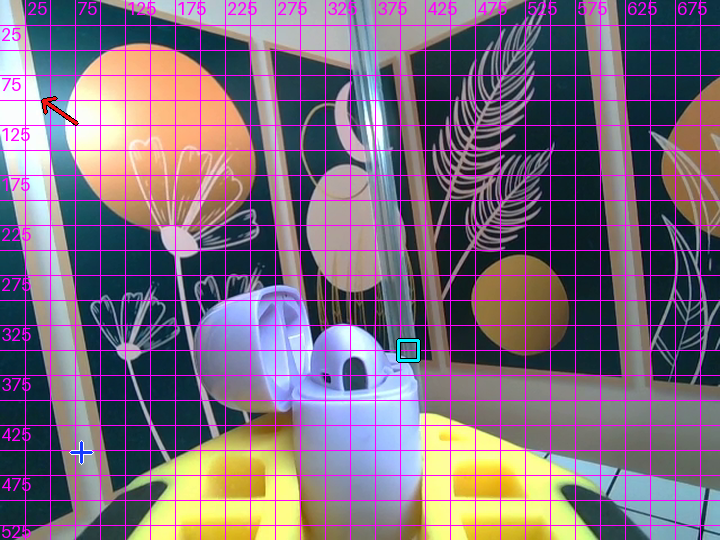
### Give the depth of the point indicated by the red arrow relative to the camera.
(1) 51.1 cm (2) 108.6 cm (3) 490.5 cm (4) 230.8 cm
(1) 51.1 cm

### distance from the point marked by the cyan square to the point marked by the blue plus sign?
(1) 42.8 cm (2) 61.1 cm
(2) 61.1 cm

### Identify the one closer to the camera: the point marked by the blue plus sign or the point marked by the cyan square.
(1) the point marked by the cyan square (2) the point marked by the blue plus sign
(2) the point marked by the blue plus sign

